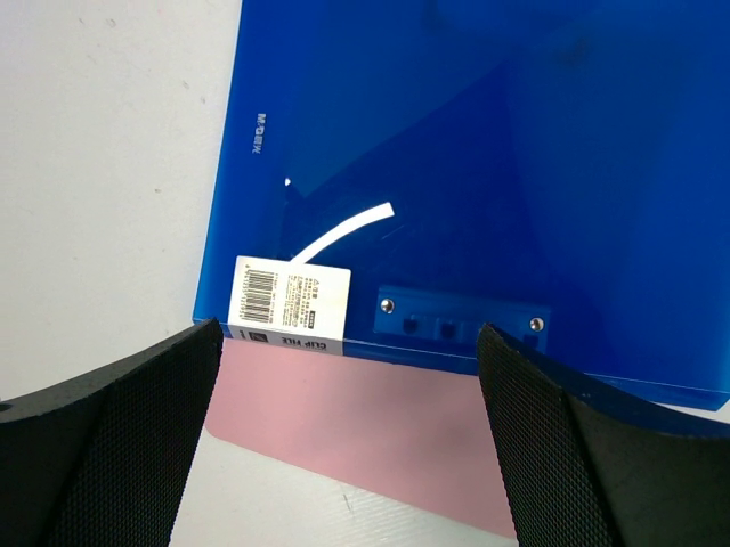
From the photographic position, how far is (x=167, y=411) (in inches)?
4.31

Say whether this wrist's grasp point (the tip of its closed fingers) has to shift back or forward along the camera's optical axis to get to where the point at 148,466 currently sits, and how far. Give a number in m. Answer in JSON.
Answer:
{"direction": "back", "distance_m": 0.048}

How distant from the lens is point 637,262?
0.835 ft

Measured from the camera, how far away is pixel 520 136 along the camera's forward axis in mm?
260

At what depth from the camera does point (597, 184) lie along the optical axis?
257 millimetres

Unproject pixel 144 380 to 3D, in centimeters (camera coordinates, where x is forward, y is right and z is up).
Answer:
(9.8, -4.9, -2.3)

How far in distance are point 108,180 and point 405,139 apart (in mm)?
194

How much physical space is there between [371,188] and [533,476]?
7.75 inches

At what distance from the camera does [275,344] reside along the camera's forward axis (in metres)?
0.278

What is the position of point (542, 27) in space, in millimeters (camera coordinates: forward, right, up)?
(259, 105, 146)

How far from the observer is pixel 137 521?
96mm

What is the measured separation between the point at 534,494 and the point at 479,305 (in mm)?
167

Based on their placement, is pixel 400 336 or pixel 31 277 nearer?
pixel 400 336

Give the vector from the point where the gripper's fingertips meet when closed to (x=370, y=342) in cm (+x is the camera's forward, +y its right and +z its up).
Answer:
(11.4, 1.0, -2.1)

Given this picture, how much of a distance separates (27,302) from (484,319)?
29.7 centimetres

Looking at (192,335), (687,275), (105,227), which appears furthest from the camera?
(105,227)

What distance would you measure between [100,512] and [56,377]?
0.263m

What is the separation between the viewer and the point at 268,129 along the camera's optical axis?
27.4 cm

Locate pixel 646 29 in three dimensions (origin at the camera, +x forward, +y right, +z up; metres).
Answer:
(0.253, 0.162, 0.142)

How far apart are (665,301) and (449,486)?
0.547 ft

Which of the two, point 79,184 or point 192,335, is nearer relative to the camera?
point 192,335

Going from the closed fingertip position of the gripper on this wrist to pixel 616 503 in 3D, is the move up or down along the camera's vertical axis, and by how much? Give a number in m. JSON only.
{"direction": "down", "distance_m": 0.017}

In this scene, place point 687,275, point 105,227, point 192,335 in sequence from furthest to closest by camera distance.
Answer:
point 105,227 > point 687,275 > point 192,335

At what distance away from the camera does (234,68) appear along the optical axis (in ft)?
0.912

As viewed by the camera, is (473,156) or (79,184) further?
(79,184)

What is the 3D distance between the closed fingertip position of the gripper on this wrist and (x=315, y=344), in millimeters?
126

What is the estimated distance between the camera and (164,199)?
287 millimetres
